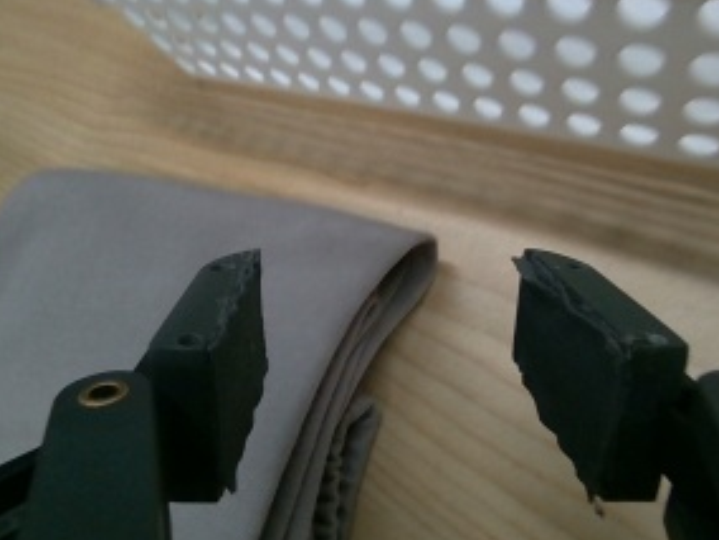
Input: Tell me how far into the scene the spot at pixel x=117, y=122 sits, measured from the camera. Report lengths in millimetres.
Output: ~267 millimetres
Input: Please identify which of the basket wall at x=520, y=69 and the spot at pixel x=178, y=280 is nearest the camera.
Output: the basket wall at x=520, y=69
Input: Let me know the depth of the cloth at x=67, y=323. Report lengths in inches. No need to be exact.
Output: ~9 inches
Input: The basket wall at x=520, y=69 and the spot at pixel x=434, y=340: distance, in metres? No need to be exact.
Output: ~0.08 metres
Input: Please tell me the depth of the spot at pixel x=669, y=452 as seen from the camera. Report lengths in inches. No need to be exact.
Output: ~3 inches
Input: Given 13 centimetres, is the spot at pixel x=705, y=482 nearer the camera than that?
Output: yes
